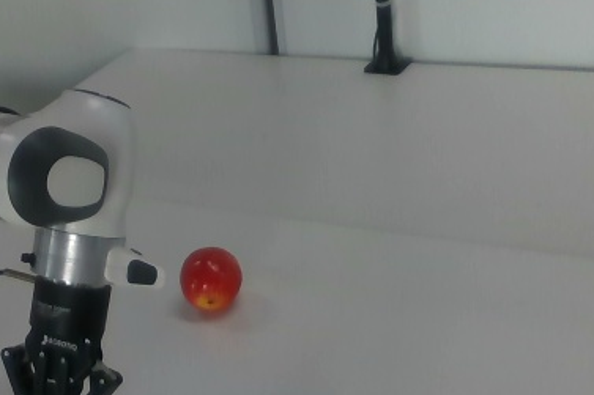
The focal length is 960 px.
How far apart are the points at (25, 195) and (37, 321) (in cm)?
16.0
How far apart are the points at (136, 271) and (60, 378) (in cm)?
12.9
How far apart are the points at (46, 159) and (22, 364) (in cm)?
25.6
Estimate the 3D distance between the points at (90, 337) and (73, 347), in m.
0.022
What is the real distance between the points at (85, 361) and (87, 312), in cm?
5.0
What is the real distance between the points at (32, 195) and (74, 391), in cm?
23.3
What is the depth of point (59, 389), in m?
0.944
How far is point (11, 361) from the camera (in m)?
0.971
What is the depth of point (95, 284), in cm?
93.3
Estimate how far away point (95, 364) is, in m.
0.940
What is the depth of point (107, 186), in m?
0.903
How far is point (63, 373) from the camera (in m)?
0.940
